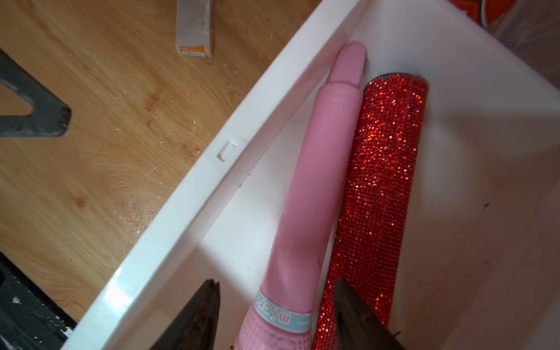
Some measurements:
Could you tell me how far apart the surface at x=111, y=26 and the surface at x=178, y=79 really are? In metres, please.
Around 0.119 m, point to point.
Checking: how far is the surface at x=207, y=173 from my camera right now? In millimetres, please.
Depth: 90 mm.
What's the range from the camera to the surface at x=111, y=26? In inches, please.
11.5 in, roughly.
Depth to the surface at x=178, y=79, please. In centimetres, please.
It's roughly 30.3 cm from the lens.
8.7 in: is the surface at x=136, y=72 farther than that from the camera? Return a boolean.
true
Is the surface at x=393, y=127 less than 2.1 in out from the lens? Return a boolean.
false
